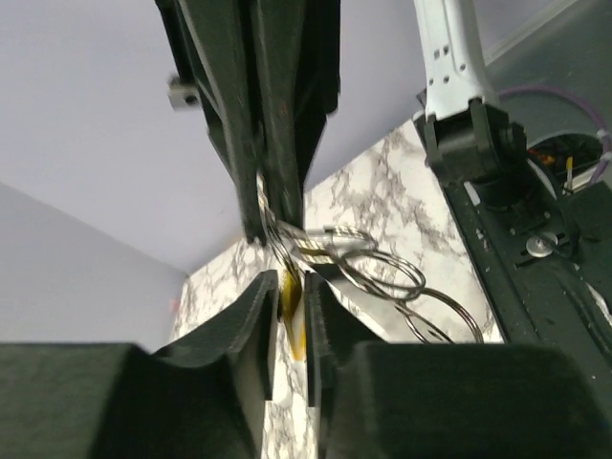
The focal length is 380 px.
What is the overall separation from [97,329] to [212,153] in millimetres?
443

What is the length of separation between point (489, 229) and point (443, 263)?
0.070 metres

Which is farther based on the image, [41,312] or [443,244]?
[41,312]

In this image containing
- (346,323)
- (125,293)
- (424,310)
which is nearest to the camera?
(346,323)

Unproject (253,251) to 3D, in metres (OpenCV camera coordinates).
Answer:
(-0.122, 0.040, 0.832)

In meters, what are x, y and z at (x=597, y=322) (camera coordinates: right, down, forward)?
(0.263, 0.081, 0.339)

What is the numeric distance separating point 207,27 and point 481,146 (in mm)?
313

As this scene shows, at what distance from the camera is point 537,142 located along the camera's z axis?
475 millimetres

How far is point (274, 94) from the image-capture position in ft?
0.379

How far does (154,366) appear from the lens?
0.126 ft

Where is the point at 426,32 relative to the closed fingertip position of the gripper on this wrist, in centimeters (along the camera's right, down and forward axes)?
(13.1, -23.1, 24.2)

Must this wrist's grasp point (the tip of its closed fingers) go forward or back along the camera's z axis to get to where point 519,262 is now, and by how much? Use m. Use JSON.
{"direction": "forward", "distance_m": 0.262}

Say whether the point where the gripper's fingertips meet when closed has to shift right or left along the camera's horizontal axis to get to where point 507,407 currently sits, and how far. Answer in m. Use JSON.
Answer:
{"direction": "right", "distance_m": 0.023}

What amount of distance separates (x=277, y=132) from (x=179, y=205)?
79.4 cm

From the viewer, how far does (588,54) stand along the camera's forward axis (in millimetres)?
486

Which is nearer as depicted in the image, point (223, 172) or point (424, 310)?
point (424, 310)

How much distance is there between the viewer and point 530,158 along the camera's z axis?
0.455 m

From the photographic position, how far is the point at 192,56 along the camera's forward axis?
0.484 ft

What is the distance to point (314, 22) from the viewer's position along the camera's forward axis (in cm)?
13.9

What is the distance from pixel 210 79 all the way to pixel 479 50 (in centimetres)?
36.0

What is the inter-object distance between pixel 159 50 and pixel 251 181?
2.030ft

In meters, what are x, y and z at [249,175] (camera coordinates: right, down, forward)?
(-0.018, -0.018, 0.115)

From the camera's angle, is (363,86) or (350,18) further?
(363,86)

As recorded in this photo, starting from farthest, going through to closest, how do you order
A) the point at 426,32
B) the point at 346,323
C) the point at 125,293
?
the point at 125,293, the point at 426,32, the point at 346,323

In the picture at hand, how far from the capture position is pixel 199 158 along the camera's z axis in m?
0.768

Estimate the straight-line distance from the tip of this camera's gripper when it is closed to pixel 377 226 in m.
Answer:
0.469

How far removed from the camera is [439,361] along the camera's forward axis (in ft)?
0.107
